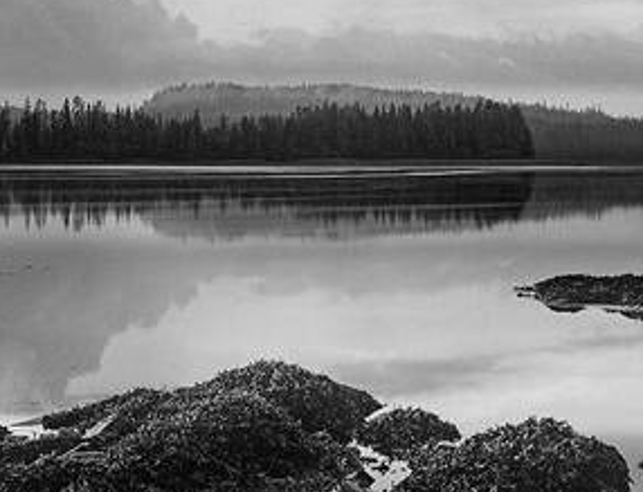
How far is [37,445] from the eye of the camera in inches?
732

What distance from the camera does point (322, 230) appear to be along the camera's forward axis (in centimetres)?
6841

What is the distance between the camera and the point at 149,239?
63.7 m

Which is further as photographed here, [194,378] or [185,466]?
[194,378]

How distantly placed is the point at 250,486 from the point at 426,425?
4.43m

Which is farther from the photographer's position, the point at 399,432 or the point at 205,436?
the point at 399,432

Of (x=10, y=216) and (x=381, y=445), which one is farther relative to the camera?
(x=10, y=216)

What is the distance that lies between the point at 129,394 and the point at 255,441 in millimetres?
5098

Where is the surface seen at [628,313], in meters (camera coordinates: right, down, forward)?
(8.44, 1.84, 37.87)

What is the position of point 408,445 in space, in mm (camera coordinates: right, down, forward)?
(1276, 2976, 20335)

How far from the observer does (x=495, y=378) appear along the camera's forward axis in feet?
90.4

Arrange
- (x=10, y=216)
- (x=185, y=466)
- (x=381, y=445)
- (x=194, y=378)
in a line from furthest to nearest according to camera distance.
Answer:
(x=10, y=216) > (x=194, y=378) > (x=381, y=445) > (x=185, y=466)

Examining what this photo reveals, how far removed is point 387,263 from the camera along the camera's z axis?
2054 inches

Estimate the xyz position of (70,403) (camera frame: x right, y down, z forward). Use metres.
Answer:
(-4.54, 2.85, 24.16)

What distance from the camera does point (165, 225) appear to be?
237 ft

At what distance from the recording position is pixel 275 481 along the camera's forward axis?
1754 centimetres

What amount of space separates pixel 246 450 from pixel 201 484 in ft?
3.38

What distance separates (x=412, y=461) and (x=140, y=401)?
4822mm

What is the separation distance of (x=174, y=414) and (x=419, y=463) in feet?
12.3

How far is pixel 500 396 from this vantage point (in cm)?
2541

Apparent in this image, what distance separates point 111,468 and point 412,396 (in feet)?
31.2

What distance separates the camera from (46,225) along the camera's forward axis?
71407 mm

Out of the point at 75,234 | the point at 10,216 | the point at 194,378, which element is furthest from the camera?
the point at 10,216
